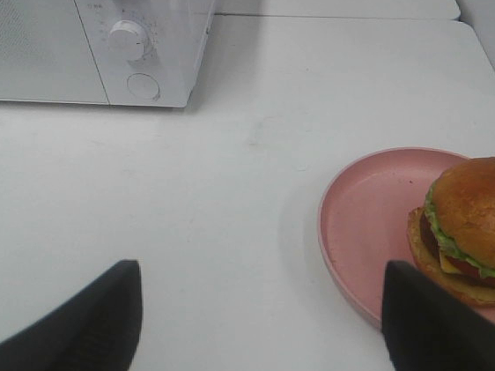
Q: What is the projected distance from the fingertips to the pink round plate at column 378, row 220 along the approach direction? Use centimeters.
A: 27.4 centimeters or so.
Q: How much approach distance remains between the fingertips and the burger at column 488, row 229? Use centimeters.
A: Around 17.5 centimeters forward.
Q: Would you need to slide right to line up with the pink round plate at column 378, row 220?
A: yes
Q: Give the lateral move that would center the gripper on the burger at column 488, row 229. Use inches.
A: Estimate: 6.4 inches to the right.
